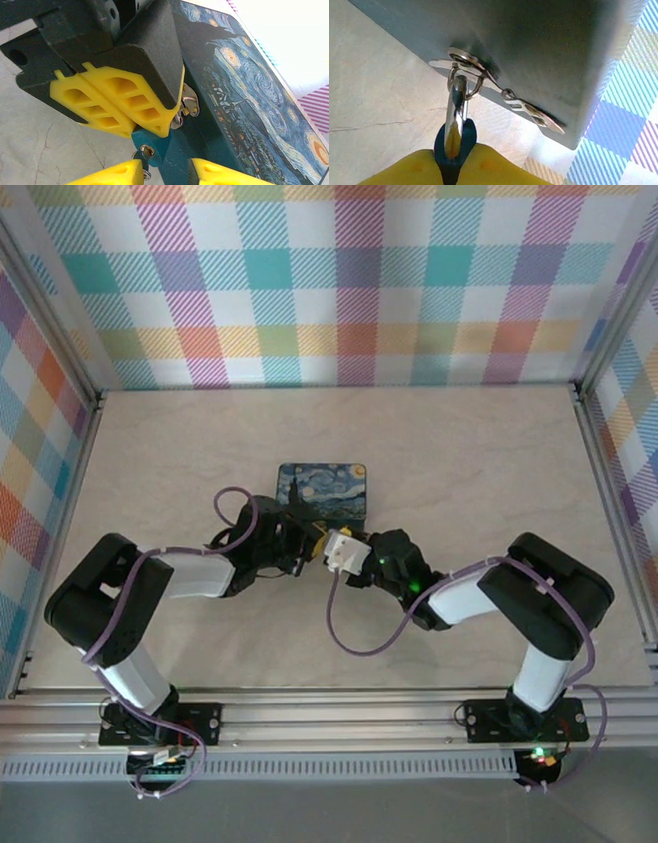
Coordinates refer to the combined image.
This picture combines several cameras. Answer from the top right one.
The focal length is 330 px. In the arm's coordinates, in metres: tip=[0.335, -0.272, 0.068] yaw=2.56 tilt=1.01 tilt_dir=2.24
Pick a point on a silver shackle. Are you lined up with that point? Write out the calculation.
Silver shackle: pixel (456, 98)
Spot straight below the gripper: (331, 96)
Offset right in the picture ≈ 0.013 m
Offset up in the picture ≈ 0.015 m
Picture right, in the arm's axes = (cos(yaw), sin(yaw)) = (cos(2.56), sin(2.56)) = (-0.836, 0.549)
Picture up, in the arm's axes = (-sin(yaw), cos(yaw)) = (-0.549, -0.836)
Move = offset right * picture right + offset up * picture up = 0.013 * (-0.836, 0.549) + 0.015 * (-0.549, -0.836) = (-0.019, -0.005) m
New position = tip + move = (0.335, -0.272) + (-0.019, -0.005) = (0.316, -0.277) m
Length of the move = sqrt((-0.019)^2 + (-0.005)^2) = 0.01965 m
Lined up (within 0.02 m)? 0.01965 < 0.02, so yes
